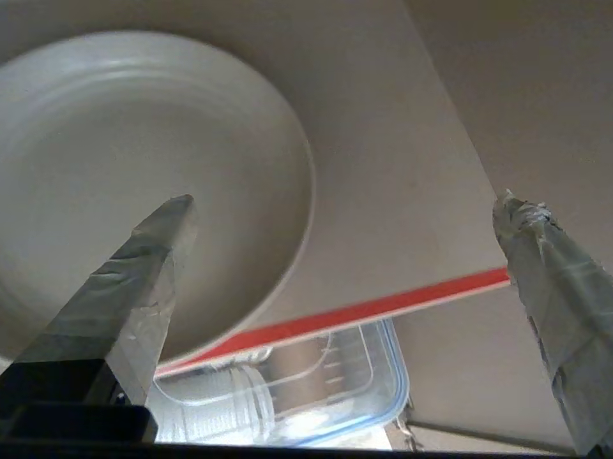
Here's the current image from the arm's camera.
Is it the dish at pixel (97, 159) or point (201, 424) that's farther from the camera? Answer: point (201, 424)
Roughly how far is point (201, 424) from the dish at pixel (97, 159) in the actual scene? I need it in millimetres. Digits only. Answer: 264
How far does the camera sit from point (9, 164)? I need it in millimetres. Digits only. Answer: 236
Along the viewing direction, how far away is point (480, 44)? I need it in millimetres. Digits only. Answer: 241
